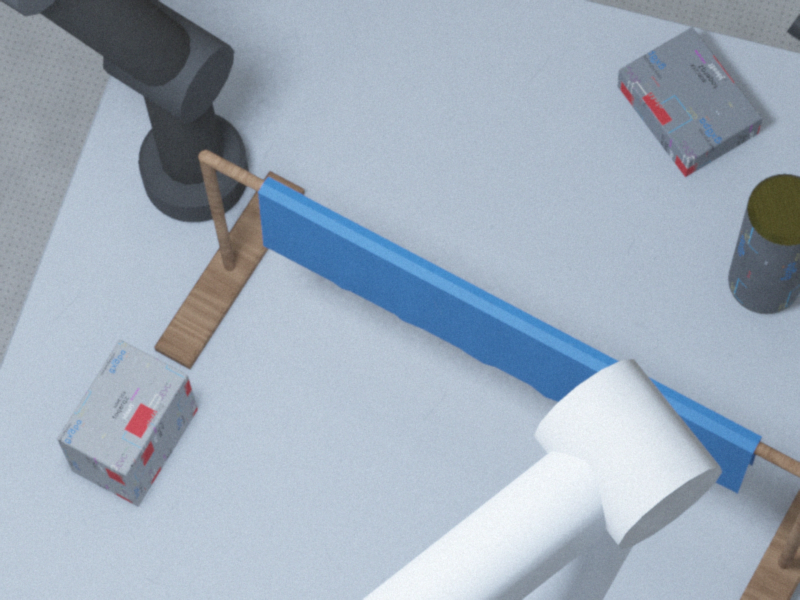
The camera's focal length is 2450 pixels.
- Which is nearer to us in this shot, the surface at (x=588, y=381) or the box at (x=128, y=422)?
- The surface at (x=588, y=381)
- For this image, determine the depth of the can at (x=768, y=247). In feet, please.
- 5.4 ft
- Please report the distance between the lens and the surface at (x=347, y=495). In feet, please.
- 5.6 ft
- What's the 3D distance the surface at (x=355, y=250) to the can at (x=768, y=247)? In feet, please.
- 0.9 ft
- is the camera less than 10 ft away from the surface at (x=185, y=150)
Yes or no?
- Yes
